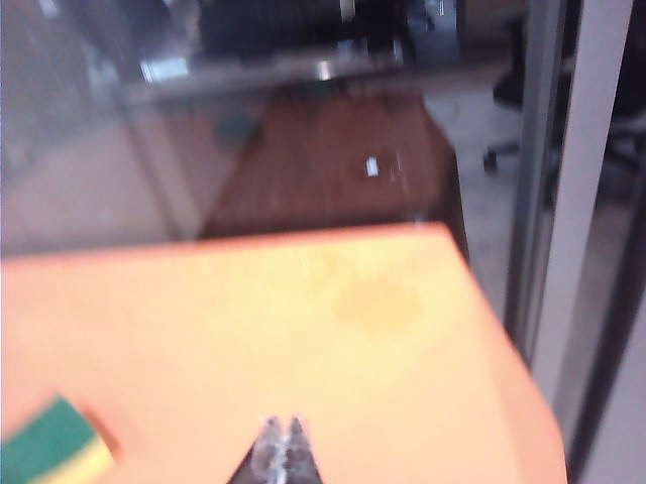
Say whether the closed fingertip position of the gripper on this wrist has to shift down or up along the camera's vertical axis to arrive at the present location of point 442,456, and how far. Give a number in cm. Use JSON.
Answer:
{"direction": "down", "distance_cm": 10.3}

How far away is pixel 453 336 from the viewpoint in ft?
1.26

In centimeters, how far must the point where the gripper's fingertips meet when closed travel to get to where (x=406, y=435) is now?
24.9

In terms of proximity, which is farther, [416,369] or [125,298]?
[125,298]

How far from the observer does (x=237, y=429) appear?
1.113ft

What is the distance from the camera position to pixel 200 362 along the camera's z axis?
399mm

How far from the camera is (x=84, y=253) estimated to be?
23.29 inches

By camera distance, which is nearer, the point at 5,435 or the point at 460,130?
the point at 5,435

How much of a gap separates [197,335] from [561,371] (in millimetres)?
450

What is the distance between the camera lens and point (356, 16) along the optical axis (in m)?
1.13

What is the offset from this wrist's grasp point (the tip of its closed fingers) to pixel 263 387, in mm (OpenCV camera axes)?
(-43, 80, 271)

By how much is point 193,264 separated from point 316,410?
0.835ft

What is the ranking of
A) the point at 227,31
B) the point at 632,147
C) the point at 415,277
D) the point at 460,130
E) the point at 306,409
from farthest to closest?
the point at 460,130 > the point at 632,147 > the point at 227,31 > the point at 415,277 > the point at 306,409

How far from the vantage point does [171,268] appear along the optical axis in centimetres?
52.4

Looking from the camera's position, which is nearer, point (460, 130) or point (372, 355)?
point (372, 355)

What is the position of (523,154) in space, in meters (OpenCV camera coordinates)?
(0.233, -0.103, 0.552)

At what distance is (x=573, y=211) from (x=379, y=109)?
0.49 m

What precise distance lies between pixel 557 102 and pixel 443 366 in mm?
320

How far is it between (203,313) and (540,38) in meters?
0.43

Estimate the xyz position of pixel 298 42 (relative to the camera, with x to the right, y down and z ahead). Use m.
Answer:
(-0.078, -0.504, 1.173)

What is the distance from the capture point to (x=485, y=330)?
0.39 metres

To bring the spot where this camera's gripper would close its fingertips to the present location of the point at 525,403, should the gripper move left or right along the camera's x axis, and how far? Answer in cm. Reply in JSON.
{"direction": "right", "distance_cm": 14.7}

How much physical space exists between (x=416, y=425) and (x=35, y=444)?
0.876ft

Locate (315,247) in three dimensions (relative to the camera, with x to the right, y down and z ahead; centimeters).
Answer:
(-1.5, 0.8, 52.0)

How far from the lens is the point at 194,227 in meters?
0.60

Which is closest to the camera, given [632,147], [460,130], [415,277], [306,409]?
[306,409]

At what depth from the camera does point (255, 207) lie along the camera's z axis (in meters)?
0.62
